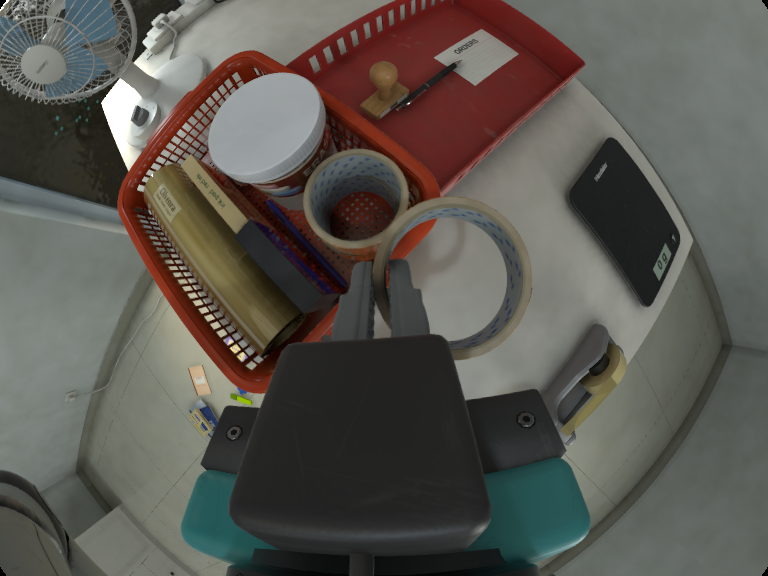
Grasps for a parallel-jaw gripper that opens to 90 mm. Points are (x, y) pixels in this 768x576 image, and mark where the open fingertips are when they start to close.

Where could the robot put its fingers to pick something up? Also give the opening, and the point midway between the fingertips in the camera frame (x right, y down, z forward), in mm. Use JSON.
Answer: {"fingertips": [[360, 86], [405, 75]], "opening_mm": 55, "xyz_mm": [-1, -242, 273]}

